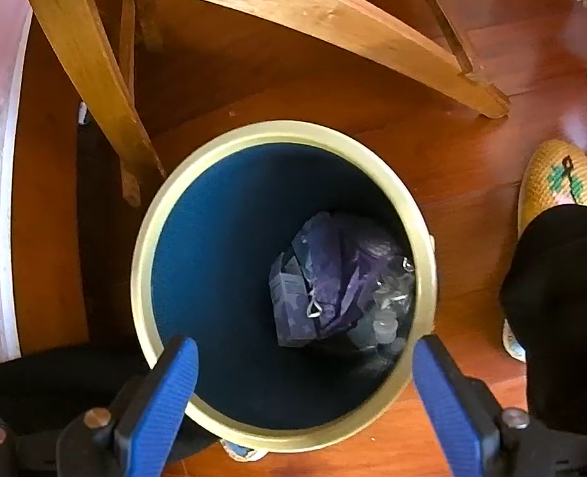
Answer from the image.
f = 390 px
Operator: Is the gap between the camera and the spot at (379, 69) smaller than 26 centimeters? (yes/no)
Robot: no
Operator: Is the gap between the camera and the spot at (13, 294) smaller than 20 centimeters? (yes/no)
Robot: no
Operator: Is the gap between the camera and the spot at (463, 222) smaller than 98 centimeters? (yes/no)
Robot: yes
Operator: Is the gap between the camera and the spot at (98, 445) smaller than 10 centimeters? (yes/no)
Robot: yes
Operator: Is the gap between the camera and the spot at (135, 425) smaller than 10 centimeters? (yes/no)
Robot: yes
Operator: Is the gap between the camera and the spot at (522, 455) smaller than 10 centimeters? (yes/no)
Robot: yes
